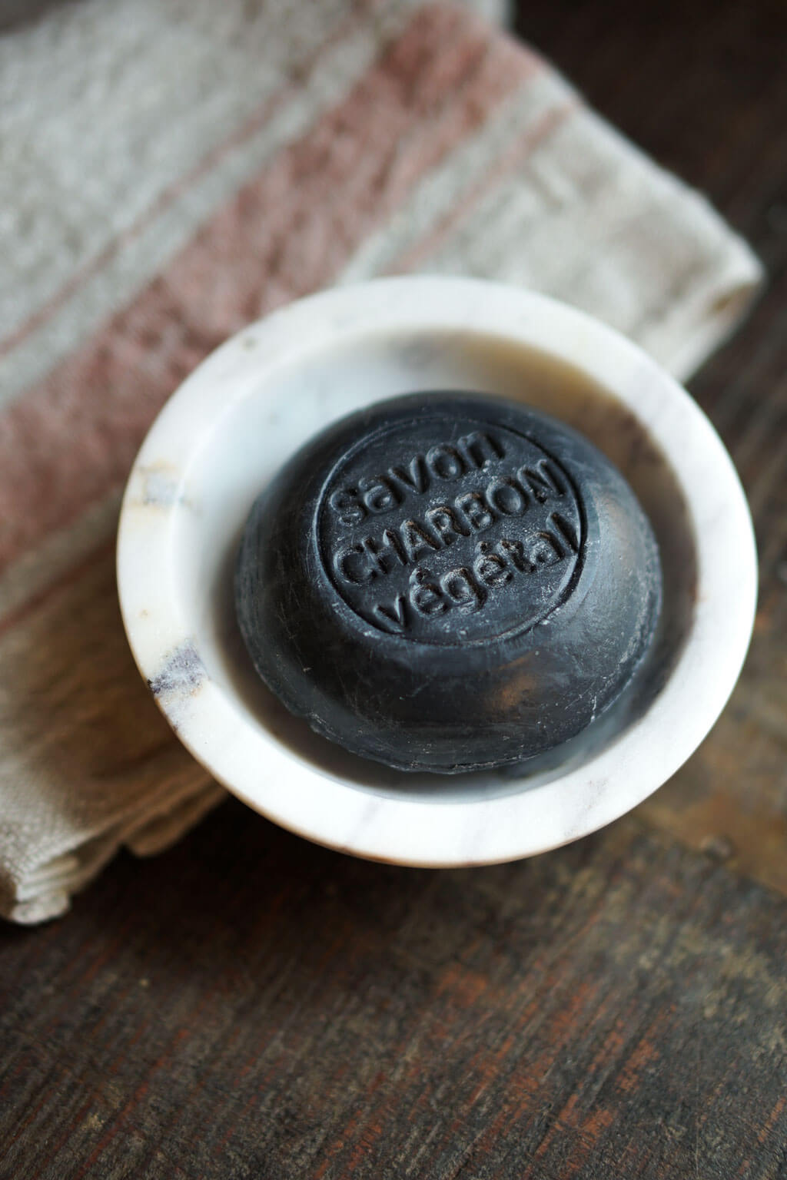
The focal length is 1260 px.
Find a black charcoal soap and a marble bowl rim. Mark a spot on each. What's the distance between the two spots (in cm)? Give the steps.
Black charcoal soap: at (447, 585), depth ≈ 21.4 cm
Marble bowl rim: at (471, 814), depth ≈ 21.4 cm
Offset in the image plane ≈ 3.9 cm
Depth offset = 21.4 - 21.4 = 0.0 cm
Total distance = sqrt(offset in the image plane^2 + depth offset^2) = sqrt(3.9^2 + 0.0^2) = 3.9 cm
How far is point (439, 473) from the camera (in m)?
0.22
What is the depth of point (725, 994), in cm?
23.7
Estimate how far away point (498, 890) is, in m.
0.25
